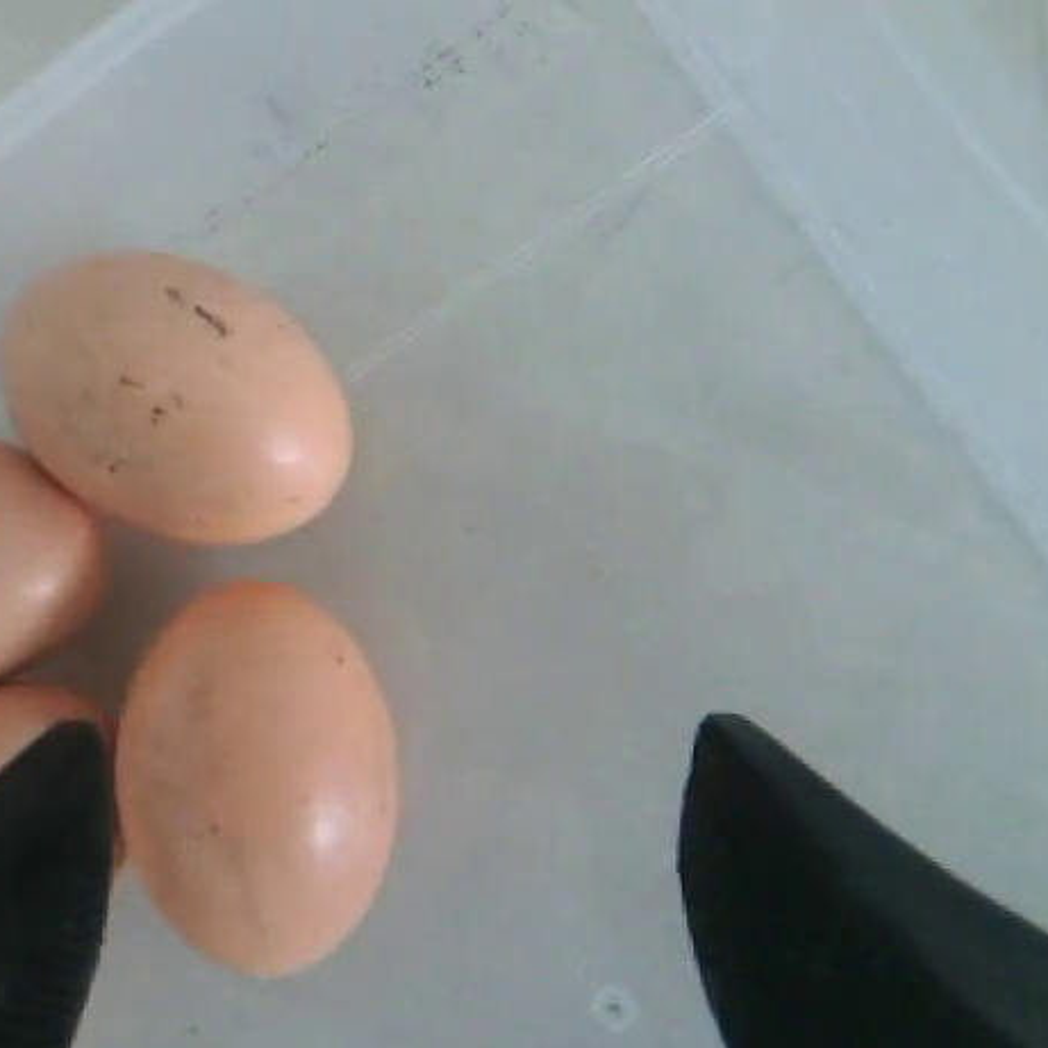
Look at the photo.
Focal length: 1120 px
Would the brown egg located at 169,392 go between two walls 0.7 inches apart? Yes or no?
No

depth of the brown egg located at 169,392
Answer in inches. No need to be exact. Spell it out.
Six inches

Measure the brown egg located at 169,392 for me, longest side. Answer in inches. No need to be exact. Spell it out.
Two inches

